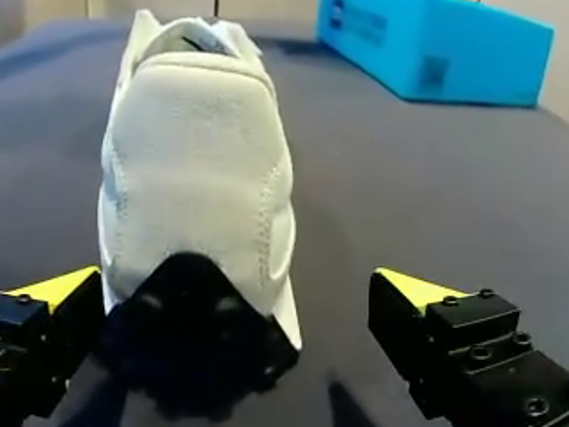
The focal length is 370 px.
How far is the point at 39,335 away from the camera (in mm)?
70

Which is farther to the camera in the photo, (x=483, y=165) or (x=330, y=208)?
(x=483, y=165)

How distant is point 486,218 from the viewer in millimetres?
258

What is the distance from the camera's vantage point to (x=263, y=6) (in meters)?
1.546

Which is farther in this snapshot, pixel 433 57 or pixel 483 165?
pixel 433 57

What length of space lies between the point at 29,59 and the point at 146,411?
1.888 ft

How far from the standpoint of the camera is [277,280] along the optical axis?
120mm

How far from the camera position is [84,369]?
13.3 cm

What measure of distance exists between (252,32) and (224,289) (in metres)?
0.719

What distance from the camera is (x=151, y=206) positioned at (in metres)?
0.091

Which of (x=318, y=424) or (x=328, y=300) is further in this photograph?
(x=328, y=300)

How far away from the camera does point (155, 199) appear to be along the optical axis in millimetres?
90

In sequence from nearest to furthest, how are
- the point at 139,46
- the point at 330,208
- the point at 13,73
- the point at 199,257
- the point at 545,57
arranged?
1. the point at 199,257
2. the point at 139,46
3. the point at 330,208
4. the point at 13,73
5. the point at 545,57

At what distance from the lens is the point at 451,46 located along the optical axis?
0.415 m

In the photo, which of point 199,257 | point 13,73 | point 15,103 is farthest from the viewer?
point 13,73

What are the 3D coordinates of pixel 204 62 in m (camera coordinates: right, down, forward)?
(-0.019, -0.036, 0.084)

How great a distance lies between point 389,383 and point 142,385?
0.103 metres

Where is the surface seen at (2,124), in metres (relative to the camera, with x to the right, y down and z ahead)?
(-0.272, -0.074, 0.280)

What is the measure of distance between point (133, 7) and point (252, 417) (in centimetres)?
187.0

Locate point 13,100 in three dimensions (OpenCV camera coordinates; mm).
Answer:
(-306, -116, 326)

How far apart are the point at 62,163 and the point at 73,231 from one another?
0.084 meters

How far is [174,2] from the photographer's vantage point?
4.772ft

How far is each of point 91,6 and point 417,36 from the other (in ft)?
6.015
